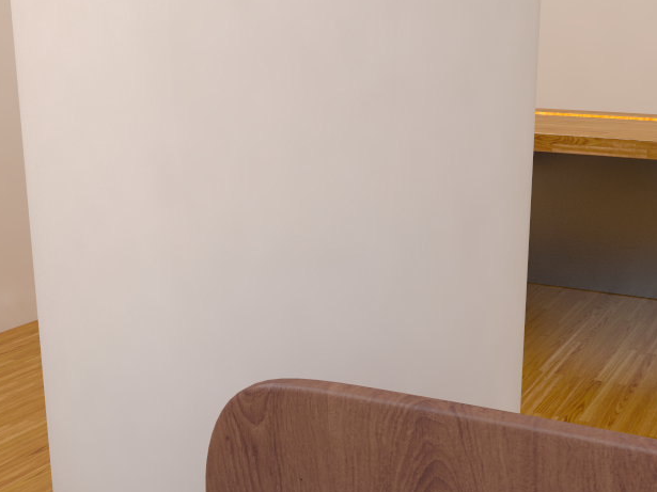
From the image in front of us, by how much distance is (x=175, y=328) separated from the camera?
67 cm

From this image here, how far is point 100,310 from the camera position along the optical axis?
693mm

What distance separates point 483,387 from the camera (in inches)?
29.0

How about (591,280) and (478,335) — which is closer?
(478,335)

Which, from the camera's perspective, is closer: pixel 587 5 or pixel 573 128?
pixel 573 128

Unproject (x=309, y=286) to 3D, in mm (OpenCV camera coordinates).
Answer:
(-13, 28, 648)

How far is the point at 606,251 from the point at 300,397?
2.82 m

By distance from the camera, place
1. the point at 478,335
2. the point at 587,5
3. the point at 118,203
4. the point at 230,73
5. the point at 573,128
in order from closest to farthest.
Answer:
1. the point at 230,73
2. the point at 118,203
3. the point at 478,335
4. the point at 573,128
5. the point at 587,5

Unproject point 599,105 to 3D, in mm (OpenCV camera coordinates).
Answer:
(1402, -730, 4821)

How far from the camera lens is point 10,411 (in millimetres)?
2233

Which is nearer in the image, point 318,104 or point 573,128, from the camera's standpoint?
point 318,104

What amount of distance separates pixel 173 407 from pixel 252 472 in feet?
0.63

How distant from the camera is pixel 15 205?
2.80 m

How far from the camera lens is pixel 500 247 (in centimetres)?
72

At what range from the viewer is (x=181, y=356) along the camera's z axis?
0.67 meters

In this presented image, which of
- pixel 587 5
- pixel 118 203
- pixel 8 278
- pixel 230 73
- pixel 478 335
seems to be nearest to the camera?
pixel 230 73

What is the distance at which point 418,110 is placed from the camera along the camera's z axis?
0.64 m

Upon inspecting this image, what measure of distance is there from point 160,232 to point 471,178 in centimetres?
22

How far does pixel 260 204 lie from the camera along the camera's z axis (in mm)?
635

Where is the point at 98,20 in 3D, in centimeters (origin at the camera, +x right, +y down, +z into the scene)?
(-15, -15, 64)

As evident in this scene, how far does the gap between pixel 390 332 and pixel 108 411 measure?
0.22 m

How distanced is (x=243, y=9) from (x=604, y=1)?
449 cm

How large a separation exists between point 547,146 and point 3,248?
1.55 m
